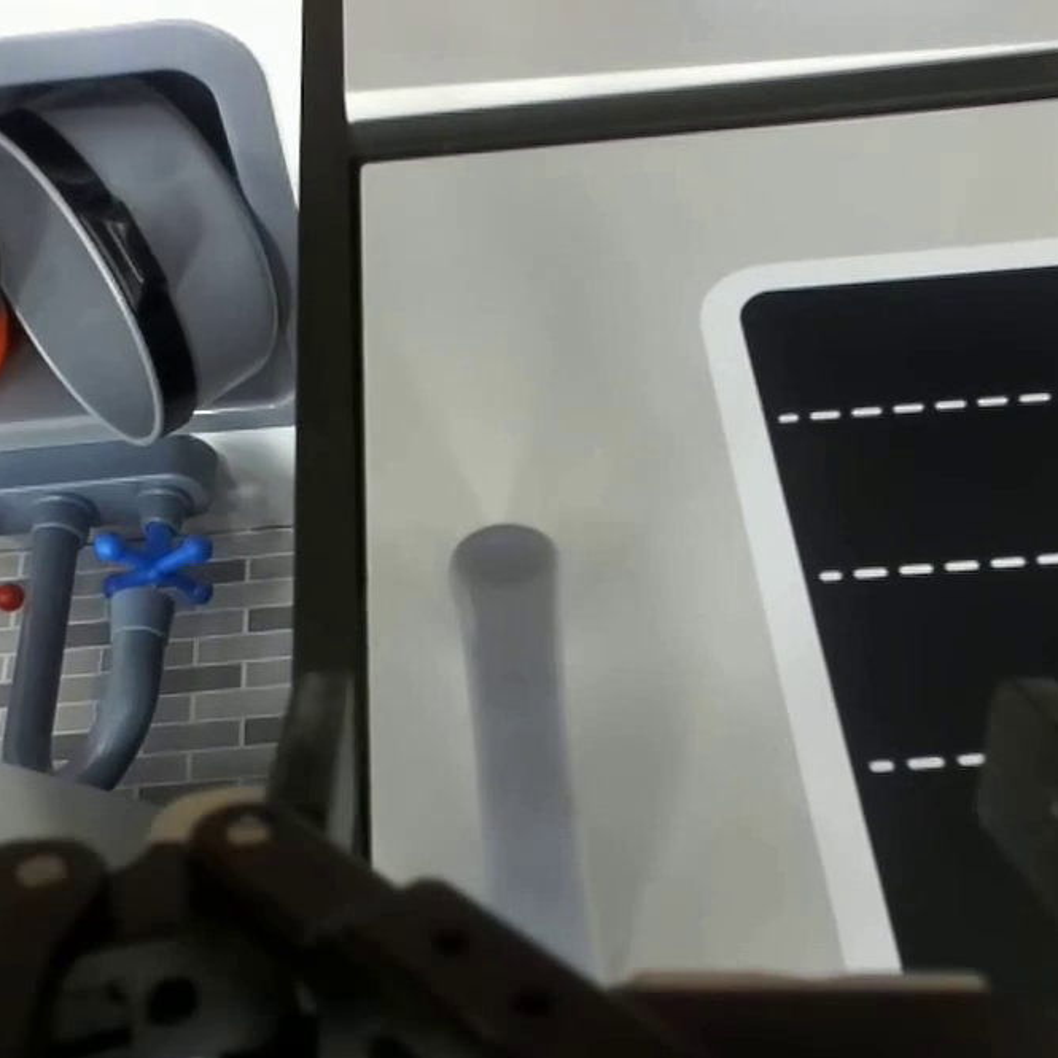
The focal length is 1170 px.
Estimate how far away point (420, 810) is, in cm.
20.1
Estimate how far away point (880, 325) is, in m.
0.25
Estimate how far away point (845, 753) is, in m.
0.20
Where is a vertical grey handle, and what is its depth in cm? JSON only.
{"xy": [501, 562], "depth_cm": 19.6}
